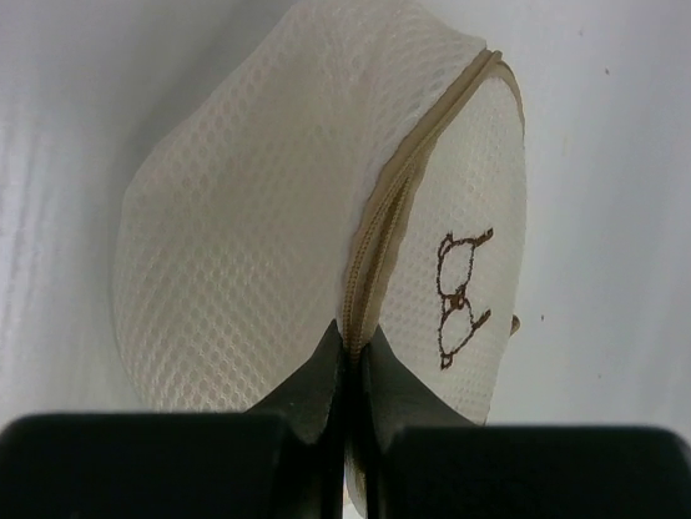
What's the depth of the bag near (250,216) in this frame in centimeters? Tell me briefly.
Answer:
The bag near (250,216) sits 15 cm from the camera.
How far is the bag near (250,216) away from the point at (454,1) in centimeters? Use a full sentence.
Answer:
Measured point to point, the bag near (250,216) and the point at (454,1) are 13 cm apart.
9 cm: is the point at (160,255) farther than that from the camera? Write 1 for yes and 0 for no.
Answer:
1
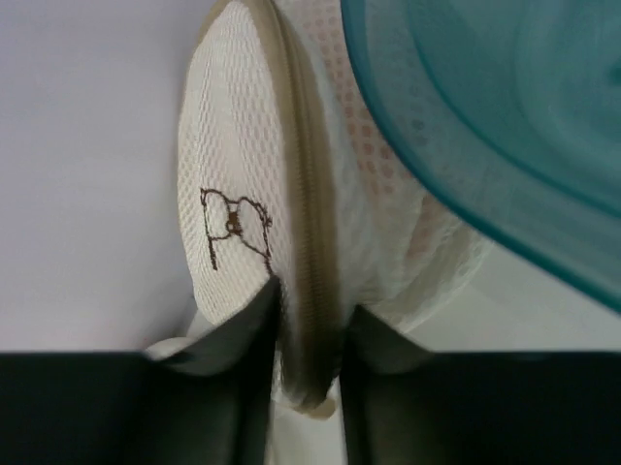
What's the depth of the laundry bag near (234,165) in this frame in centimeters? Tell me briefly.
Answer:
The laundry bag near (234,165) sits 15 cm from the camera.
How far is the bra near (238,145) away from the point at (135,15) in centimeters? Use a full sentence.
Answer:
Measured point to point, the bra near (238,145) and the point at (135,15) are 8 cm apart.
30 cm: is the bra near (238,145) farther than that from the camera? Write 1 for yes and 0 for no.
Answer:
0
